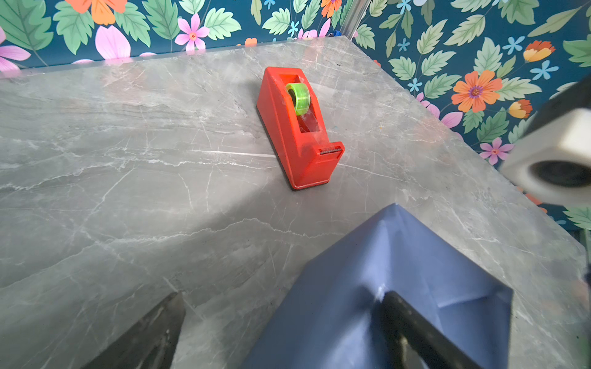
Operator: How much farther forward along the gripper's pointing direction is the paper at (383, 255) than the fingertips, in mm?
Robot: Estimated 20 millimetres.
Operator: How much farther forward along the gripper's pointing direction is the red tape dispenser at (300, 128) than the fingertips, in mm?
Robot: Estimated 204 millimetres.
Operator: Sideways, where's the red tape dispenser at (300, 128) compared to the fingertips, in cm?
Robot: My estimate is 2.5 centimetres to the right.
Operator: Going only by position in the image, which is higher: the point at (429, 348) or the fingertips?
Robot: The fingertips are higher in the image.
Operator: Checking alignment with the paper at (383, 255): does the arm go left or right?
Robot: I'd say right.
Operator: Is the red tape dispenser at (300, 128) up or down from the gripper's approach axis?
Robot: It's up in the gripper's frame.
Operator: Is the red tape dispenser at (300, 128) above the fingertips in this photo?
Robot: Yes.
